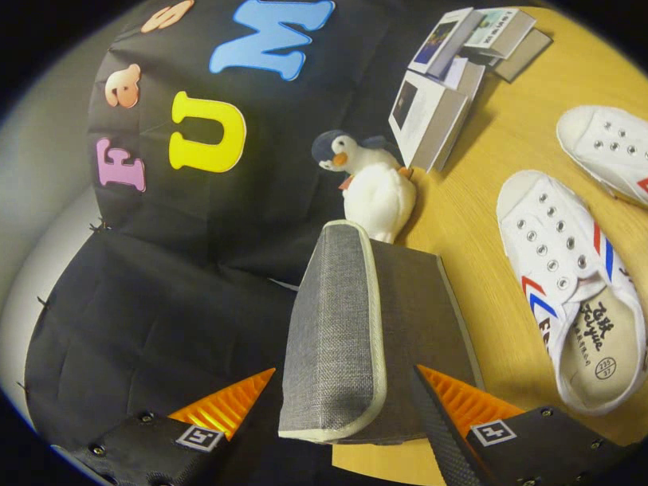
Depth to point (x=386, y=238), please.
46.5 centimeters

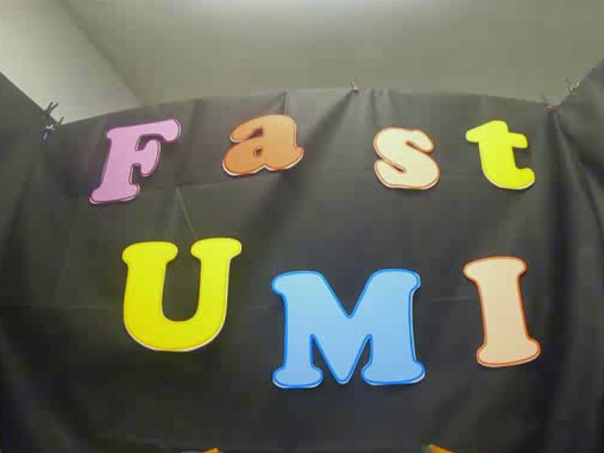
Depth to point (x=602, y=253), please.
75.9 centimeters

